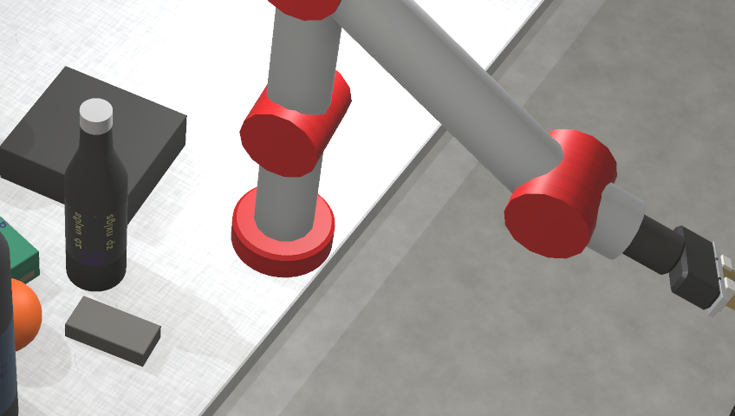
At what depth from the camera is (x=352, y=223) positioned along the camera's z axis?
194.4 cm

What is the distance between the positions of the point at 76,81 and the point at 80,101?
1.15 inches

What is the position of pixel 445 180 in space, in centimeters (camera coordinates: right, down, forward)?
(13.7, -4.8, 325.1)

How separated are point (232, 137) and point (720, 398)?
4.237ft

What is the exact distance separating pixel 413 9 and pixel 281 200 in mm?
293

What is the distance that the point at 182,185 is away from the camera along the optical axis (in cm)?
195.3

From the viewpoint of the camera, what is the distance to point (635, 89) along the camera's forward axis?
3.45 metres

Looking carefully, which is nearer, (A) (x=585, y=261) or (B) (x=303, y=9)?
(B) (x=303, y=9)

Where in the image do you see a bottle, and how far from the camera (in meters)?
(95, 204), 1.748 meters

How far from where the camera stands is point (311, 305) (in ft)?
9.97

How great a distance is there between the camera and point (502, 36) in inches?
84.77

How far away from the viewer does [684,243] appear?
1687 millimetres

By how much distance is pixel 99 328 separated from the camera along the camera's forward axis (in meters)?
1.79

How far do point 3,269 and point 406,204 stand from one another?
1.69 meters

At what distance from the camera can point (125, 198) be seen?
5.820 ft

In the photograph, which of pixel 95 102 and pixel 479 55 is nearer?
pixel 95 102

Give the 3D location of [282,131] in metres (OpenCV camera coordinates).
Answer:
(-0.079, -0.071, 1.734)

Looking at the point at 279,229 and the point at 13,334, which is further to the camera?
the point at 279,229
